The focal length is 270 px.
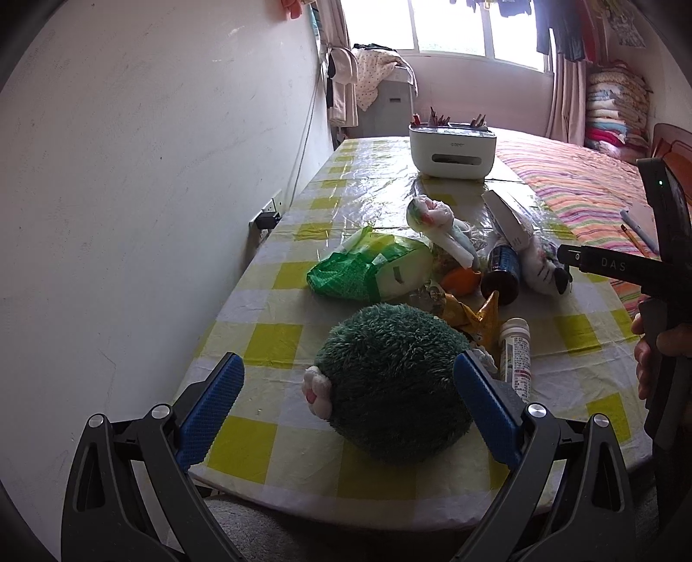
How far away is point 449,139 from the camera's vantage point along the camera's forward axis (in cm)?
47.1

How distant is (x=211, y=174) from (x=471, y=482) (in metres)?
0.709

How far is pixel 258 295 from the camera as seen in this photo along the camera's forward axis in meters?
0.323

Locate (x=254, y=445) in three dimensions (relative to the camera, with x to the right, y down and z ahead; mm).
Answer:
(-77, 133, 181)

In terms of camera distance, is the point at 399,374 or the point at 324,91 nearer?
the point at 399,374

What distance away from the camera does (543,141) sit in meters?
0.958

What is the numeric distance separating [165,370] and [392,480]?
46.4cm

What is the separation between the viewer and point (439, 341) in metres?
0.134

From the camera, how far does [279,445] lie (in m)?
0.181

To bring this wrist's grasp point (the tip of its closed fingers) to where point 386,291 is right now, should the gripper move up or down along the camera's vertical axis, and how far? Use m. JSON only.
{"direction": "up", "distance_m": 0.027}

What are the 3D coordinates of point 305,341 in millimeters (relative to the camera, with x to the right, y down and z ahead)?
(-42, 58, 262)

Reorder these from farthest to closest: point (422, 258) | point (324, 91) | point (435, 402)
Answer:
point (324, 91) > point (422, 258) > point (435, 402)

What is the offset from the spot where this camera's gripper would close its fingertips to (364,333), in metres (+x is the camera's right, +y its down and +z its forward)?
(0.009, -0.008, 0.012)

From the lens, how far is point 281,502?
14.3cm

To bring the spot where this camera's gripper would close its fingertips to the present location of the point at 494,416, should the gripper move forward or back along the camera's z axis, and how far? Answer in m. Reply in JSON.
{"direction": "back", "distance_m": 0.061}

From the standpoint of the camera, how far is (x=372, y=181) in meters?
0.578

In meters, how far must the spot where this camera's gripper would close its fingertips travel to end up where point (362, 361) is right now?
0.010

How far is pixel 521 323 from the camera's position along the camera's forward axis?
0.666 ft

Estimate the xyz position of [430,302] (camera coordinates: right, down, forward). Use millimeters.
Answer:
(83, 18, 256)

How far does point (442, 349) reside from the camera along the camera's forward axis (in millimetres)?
132

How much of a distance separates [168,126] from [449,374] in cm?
60.5

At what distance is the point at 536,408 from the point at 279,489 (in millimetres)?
183

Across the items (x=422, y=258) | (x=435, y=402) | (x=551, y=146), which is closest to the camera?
(x=435, y=402)

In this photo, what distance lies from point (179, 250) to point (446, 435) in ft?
1.787

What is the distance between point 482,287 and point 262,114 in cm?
85.9

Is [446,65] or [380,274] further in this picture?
[446,65]

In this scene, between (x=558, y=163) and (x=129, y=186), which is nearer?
(x=129, y=186)
